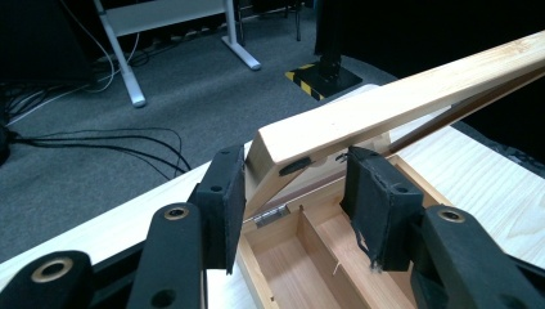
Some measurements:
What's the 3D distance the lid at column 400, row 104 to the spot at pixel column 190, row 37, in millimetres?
2476 millimetres
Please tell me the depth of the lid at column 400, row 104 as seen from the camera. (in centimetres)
9.9 centimetres
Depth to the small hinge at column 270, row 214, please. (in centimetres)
30.3 centimetres
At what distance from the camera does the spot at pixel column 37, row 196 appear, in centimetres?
117.9 centimetres
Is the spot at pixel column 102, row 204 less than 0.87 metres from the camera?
No
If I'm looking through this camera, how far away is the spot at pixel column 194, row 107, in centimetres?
160.9 centimetres
